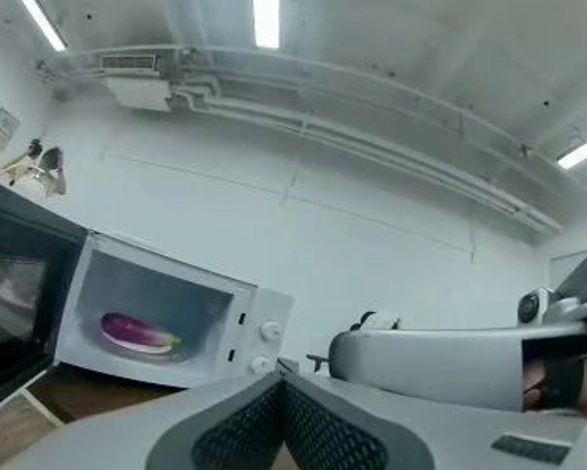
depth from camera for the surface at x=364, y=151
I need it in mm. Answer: 2449 millimetres
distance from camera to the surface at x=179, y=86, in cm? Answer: 240.3 centimetres
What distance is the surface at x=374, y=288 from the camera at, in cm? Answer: 242.0 centimetres
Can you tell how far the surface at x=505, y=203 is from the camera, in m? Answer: 2.413 metres
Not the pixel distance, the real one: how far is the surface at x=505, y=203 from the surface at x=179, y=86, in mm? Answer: 4158 millimetres
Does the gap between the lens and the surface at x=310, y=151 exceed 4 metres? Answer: nope
